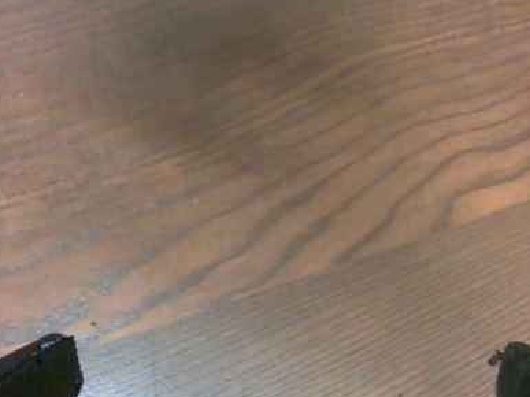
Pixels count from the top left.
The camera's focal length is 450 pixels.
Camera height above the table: 257 mm.
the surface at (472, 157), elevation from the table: 0 mm.
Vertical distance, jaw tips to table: 161 mm.
